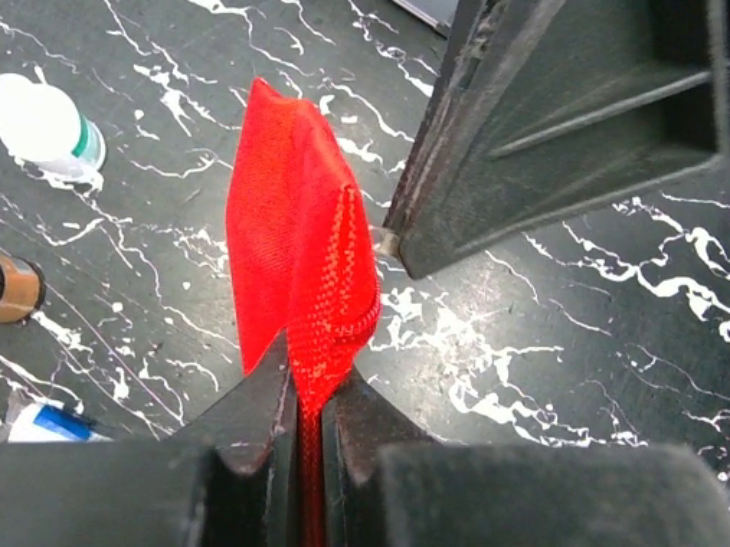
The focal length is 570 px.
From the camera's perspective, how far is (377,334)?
1.319 ft

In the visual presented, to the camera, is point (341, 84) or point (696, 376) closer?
point (341, 84)

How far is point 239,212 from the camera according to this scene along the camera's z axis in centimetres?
20.7

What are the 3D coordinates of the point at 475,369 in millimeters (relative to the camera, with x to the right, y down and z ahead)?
(79, 68, 412)

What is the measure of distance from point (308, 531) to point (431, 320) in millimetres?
316

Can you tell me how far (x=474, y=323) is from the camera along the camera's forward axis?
41.5 centimetres

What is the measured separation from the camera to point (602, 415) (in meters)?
0.426

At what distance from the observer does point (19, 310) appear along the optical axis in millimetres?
338

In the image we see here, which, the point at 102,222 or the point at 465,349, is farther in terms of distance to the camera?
the point at 465,349

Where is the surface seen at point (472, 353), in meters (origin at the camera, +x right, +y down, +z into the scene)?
(0.077, 0.057, 0.413)

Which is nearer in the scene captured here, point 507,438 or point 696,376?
point 507,438

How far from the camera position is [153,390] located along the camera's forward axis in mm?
373

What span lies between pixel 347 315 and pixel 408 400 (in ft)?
1.054

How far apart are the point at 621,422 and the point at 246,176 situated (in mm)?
350

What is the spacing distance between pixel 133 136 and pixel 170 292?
114 mm

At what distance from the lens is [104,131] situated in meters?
0.381

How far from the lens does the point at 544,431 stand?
1.369 ft

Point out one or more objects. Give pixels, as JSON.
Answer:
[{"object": "red fabric", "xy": [294, 229]}]
